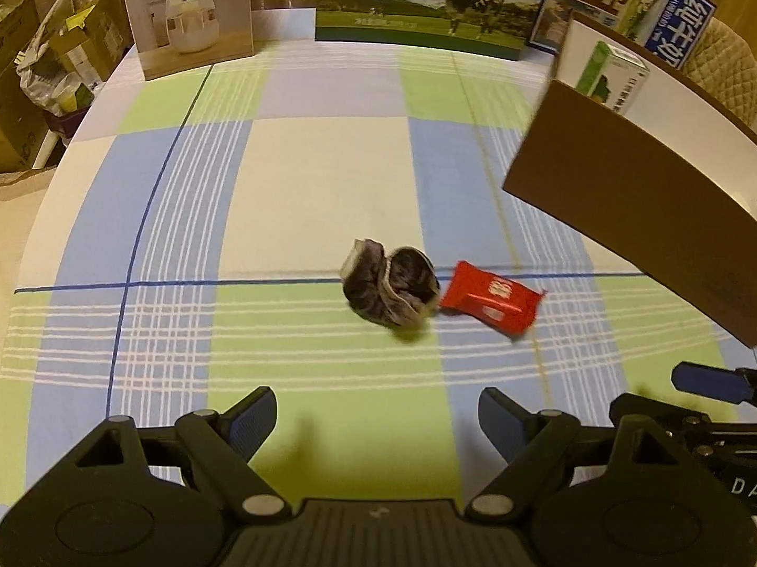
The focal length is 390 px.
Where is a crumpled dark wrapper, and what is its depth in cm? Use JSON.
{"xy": [389, 286], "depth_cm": 20.9}
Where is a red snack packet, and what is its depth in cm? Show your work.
Position in the image: (488, 301)
Endpoints: (449, 282), (534, 319)
Span in the image = √((534 - 449)² + (319 - 282)²) = 93 px
True span ≈ 6.3 cm
Distance from the camera = focal length · true span / span in the image = 390 · 6.3 / 93 = 26.4 cm
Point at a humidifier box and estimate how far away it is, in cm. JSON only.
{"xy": [189, 19], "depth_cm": 29.9}
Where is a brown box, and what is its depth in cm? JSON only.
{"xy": [651, 217], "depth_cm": 25.4}
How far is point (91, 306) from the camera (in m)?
0.229
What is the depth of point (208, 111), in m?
0.327
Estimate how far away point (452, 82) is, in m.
0.389
